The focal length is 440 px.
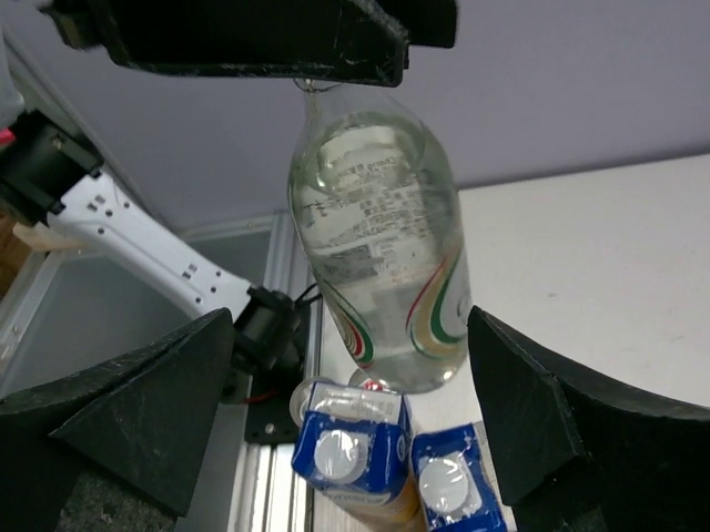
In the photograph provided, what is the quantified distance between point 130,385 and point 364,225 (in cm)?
8.4

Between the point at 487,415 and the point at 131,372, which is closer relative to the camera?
the point at 131,372

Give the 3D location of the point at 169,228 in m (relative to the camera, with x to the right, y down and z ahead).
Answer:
(-0.354, -0.064, 0.790)

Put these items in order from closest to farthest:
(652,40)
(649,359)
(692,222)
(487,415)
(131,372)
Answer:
(131,372), (487,415), (649,359), (652,40), (692,222)

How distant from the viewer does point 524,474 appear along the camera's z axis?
9.5 cm

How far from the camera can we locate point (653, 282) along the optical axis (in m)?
0.553

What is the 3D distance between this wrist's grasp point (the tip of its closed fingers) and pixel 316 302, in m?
0.491

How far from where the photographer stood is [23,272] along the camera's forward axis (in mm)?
811

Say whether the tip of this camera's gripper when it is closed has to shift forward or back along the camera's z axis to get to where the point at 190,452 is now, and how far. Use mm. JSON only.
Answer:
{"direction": "back", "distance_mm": 36}

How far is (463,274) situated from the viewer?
6.75 inches

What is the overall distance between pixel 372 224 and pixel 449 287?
0.043 meters

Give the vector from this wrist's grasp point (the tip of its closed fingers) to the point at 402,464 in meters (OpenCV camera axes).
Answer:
(0.031, 0.113, 0.134)

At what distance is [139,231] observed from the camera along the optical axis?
418 mm

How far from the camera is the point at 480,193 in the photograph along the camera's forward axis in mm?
707

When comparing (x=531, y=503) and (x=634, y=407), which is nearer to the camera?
(x=634, y=407)

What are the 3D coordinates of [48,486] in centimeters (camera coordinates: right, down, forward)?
(-4.7, 3.3, 6.4)

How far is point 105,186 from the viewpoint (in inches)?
15.87

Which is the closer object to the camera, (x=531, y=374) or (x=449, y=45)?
(x=531, y=374)

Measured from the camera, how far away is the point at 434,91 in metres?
0.594

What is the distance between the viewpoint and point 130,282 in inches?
29.39

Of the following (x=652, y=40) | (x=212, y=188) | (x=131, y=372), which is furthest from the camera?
(x=212, y=188)

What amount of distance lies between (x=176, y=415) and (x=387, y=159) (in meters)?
0.096

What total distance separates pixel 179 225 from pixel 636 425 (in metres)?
0.825

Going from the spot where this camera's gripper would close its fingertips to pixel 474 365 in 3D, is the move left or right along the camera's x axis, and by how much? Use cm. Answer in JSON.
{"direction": "right", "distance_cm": 4.1}

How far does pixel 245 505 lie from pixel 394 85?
0.506 m

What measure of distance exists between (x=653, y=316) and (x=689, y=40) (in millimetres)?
354

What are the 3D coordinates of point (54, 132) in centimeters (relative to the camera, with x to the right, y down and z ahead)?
(-26.6, -11.3, 37.0)
